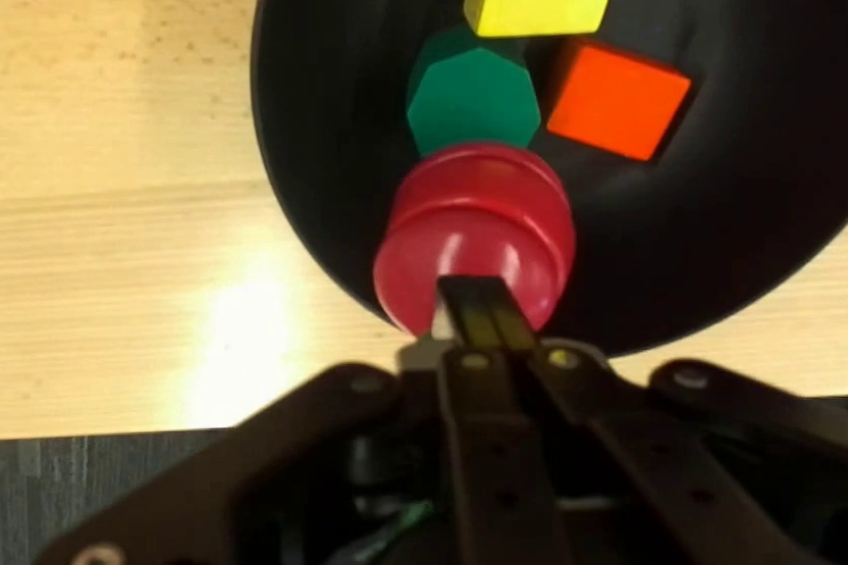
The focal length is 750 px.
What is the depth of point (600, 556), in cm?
8.6
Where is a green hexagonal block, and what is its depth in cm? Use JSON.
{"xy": [472, 99], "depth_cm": 21.8}
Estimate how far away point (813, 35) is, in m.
0.213
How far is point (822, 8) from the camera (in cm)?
20.7
